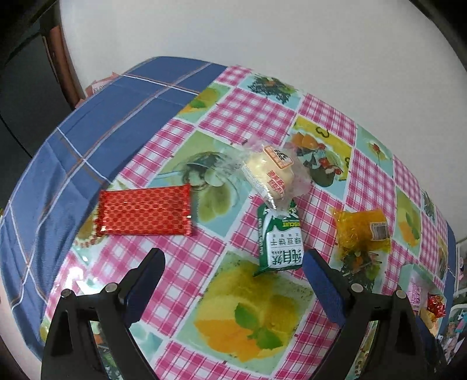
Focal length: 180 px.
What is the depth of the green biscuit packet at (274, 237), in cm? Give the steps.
Actual size ≈ 6.2 cm
Edges: (271, 209), (279, 270)
Size in pixels = sqrt((279 - 271)^2 + (270 - 209)^2) = 62 px
Distance from the camera = focal length * actual size / size in pixels = 180 * 6.2 / 62 = 18.0 cm
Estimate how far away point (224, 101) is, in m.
0.274
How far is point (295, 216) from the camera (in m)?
0.181
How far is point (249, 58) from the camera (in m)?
0.300
